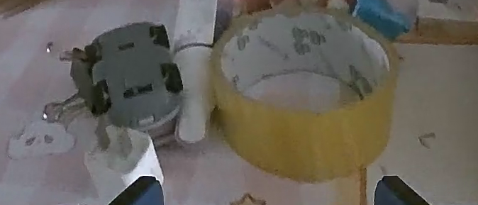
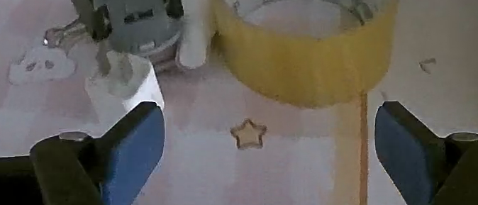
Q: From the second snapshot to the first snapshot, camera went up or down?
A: Up
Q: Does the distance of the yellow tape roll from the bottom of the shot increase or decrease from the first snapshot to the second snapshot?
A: Increase
